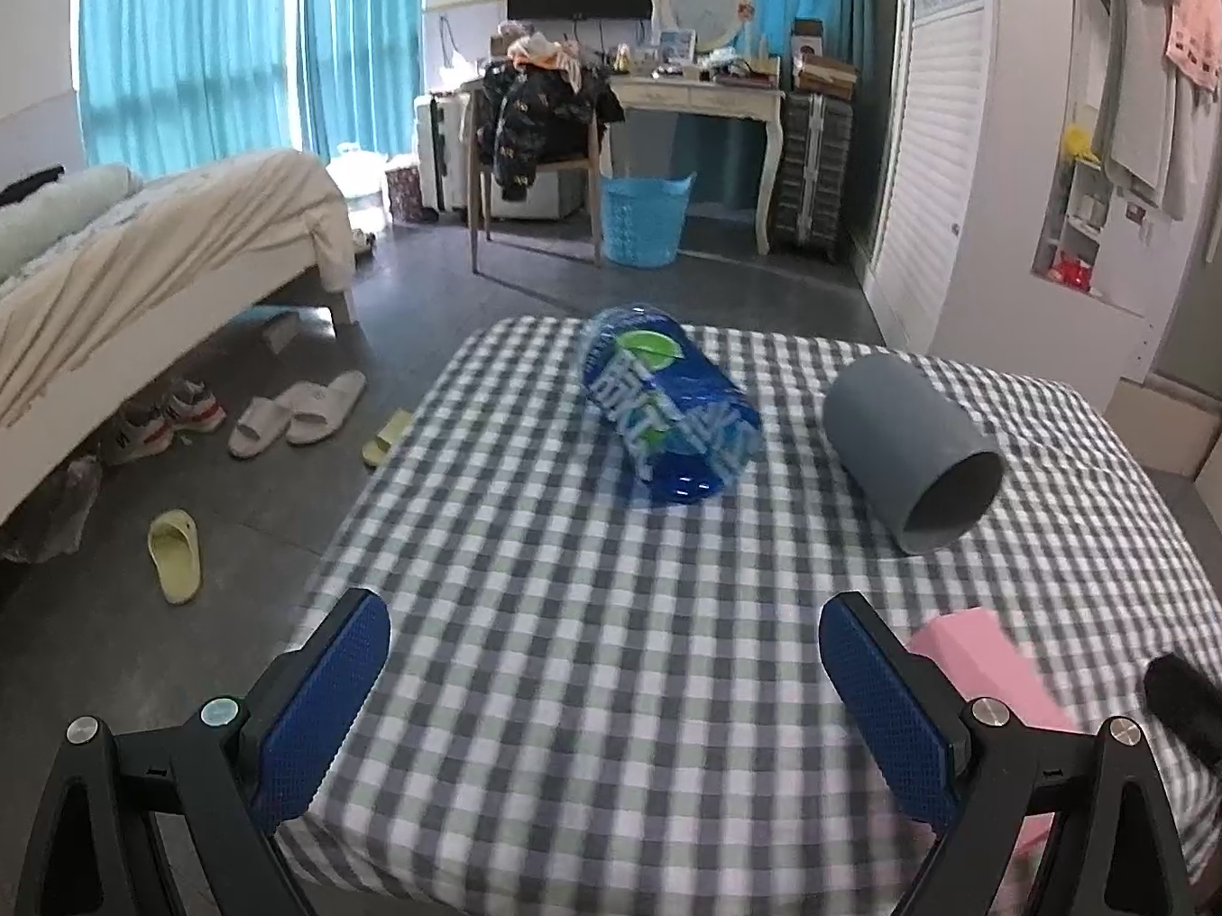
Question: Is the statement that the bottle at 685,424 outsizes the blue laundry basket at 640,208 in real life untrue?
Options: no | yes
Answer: yes

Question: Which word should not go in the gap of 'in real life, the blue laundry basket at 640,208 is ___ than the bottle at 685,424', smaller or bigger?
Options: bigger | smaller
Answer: smaller

